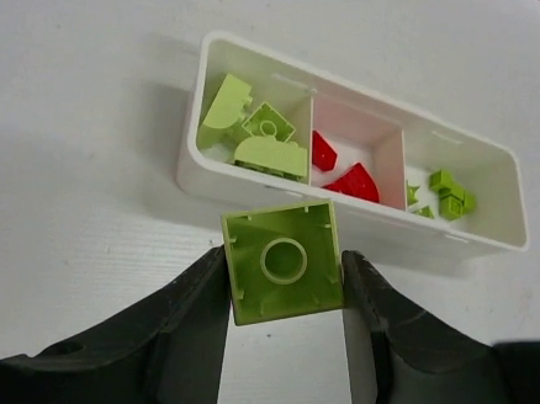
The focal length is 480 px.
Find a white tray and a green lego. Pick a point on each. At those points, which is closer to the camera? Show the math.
White tray: at (402, 144), depth ≈ 39.0 cm
Green lego: at (281, 249), depth ≈ 13.7 cm
Compare the depths: 13.7 < 39.0
Closer to the camera: green lego
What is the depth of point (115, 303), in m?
0.281
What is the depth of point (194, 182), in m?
0.301
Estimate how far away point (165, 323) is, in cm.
8.8
